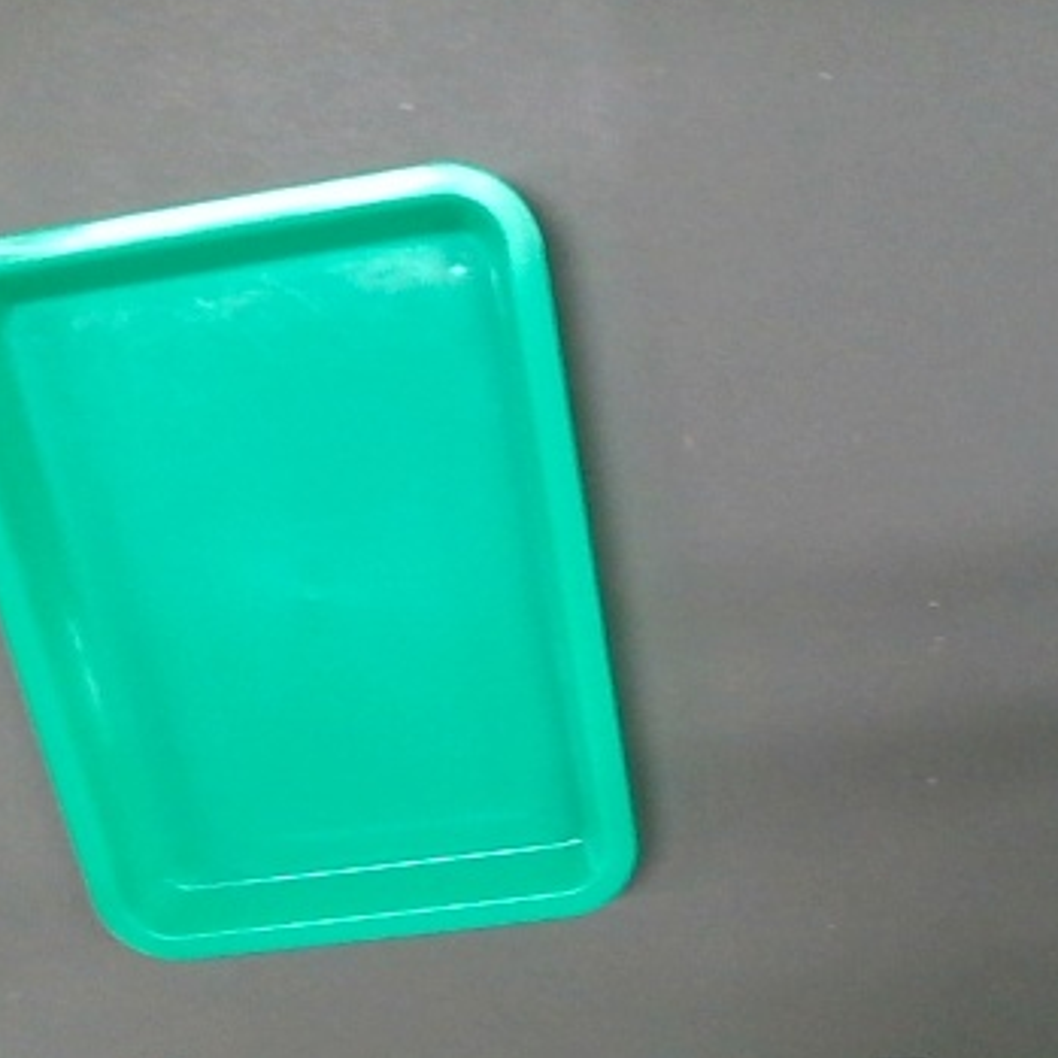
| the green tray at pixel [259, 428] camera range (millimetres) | 514 |
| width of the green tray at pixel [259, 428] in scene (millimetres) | 262 |
